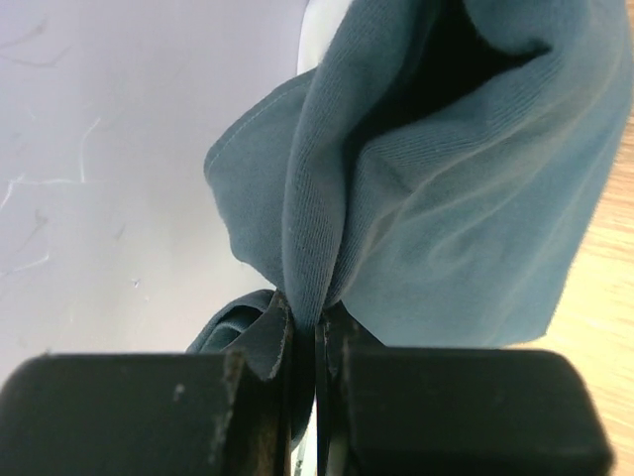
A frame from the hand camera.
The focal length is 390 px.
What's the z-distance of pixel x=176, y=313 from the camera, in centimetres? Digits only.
27.4
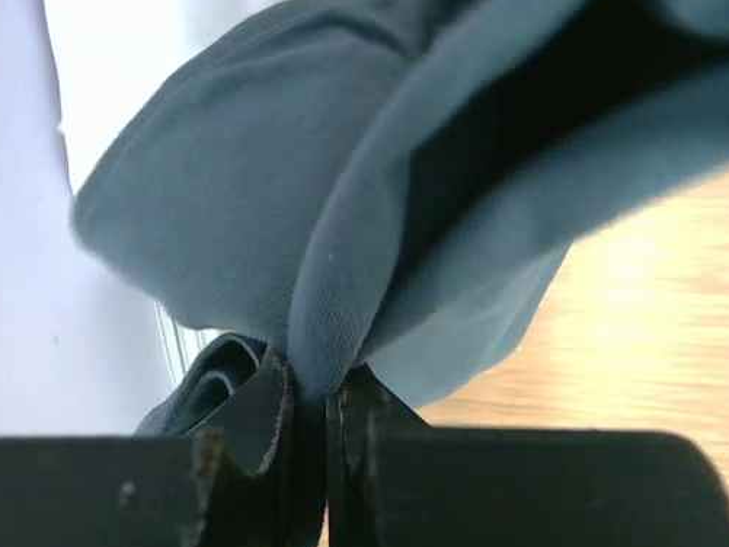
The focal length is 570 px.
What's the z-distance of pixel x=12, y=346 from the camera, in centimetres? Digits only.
31.2
